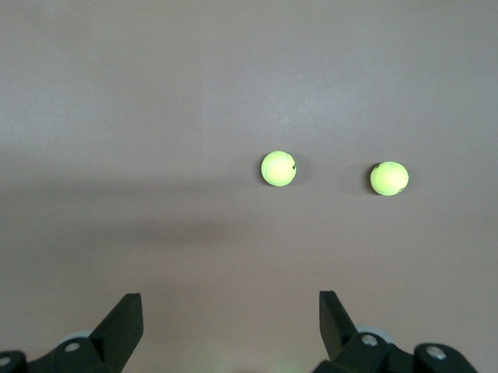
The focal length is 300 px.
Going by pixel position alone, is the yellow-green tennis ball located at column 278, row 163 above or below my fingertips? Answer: The yellow-green tennis ball located at column 278, row 163 appears above the fingertips in the image.
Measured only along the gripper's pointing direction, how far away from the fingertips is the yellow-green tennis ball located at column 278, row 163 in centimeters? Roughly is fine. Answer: 40 centimetres or so.
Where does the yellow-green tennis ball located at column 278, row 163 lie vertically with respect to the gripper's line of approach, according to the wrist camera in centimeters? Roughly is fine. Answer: You need 6 centimetres up.
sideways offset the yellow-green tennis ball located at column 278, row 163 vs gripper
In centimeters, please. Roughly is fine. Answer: 7 centimetres to the right or so.
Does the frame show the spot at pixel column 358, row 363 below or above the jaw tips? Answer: The spot at pixel column 358, row 363 appears below the jaw tips in the frame.
